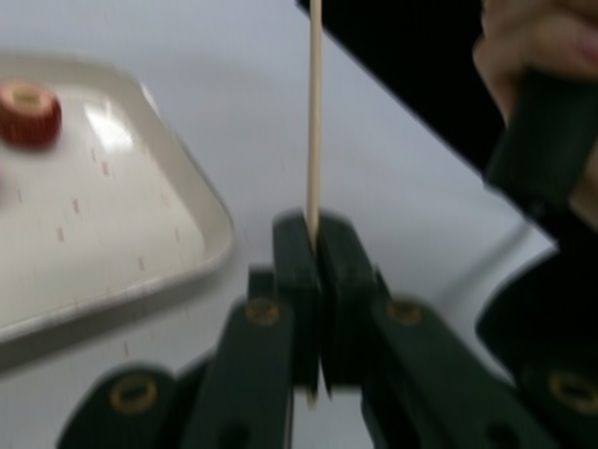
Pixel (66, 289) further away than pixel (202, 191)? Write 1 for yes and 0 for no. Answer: 0
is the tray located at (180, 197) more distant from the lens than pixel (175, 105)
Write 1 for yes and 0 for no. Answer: 0
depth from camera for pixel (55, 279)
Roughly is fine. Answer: 0.15 m
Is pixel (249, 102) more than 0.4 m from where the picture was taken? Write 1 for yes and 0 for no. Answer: 0
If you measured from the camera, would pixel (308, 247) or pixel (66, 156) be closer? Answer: pixel (308, 247)
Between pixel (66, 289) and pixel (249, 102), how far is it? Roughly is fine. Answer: 0.21 m
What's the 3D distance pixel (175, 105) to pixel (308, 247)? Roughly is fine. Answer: 0.21 m
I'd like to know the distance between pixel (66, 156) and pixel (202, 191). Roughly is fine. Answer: 0.07 m
